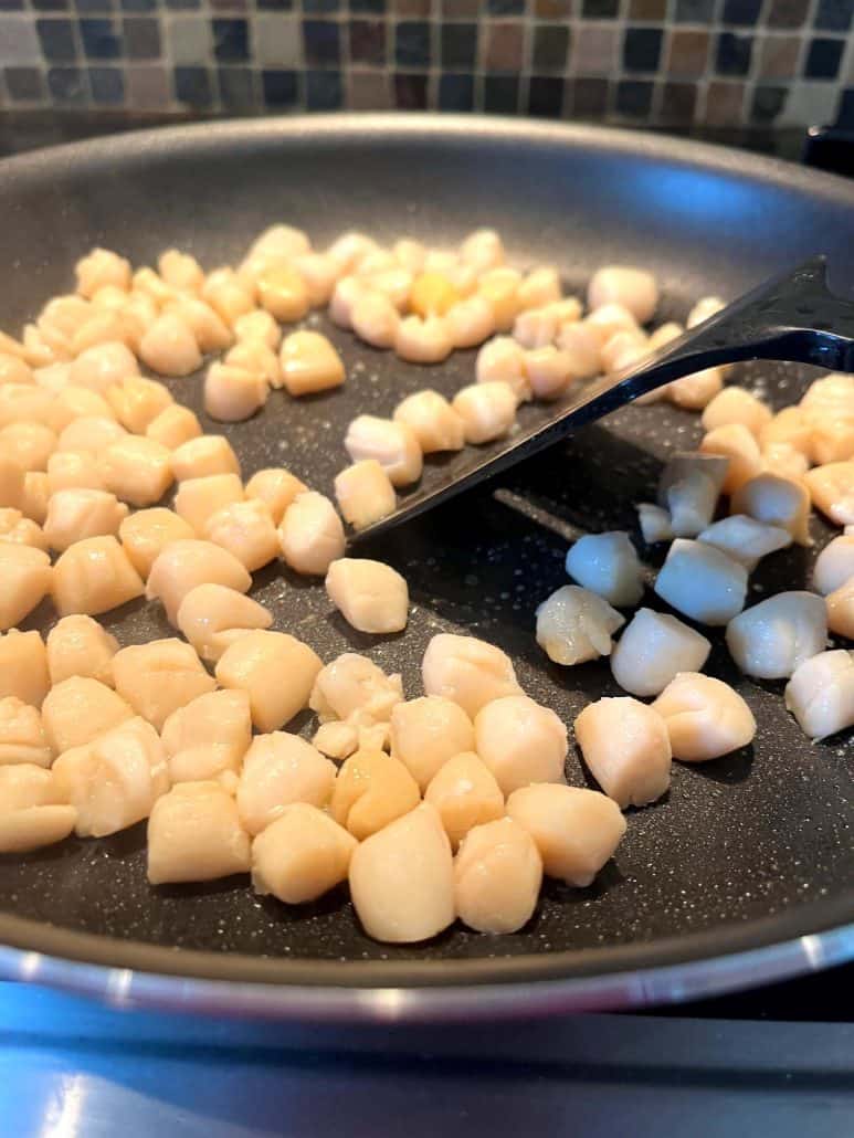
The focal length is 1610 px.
(1) how far away is the cooked scallop at pixel (404, 878) from the camera in this shot
[m] No need to be exact. Digits only.
Solution: 0.26
(2) Which of point (11, 609) and point (257, 874) is at the greater distance from the camera?
Solution: point (11, 609)
(3) If you stretched a string from point (27, 691) straight to the cooked scallop at pixel (404, 878), how long would it be? [m] No need to be exact. Digits only.
Solution: 0.09
(4) Estimate the true distance between point (74, 740) and point (11, 609). [m] No need to be exact. Digits only.
Solution: 0.04
(5) How far is point (74, 740) from me, looking through this camera? [m] No need to be exact. Digits only.
Solution: 0.29
(6) does point (27, 691) sit further than 0.18 meters away from the lens
(Y/N)
Solution: Y
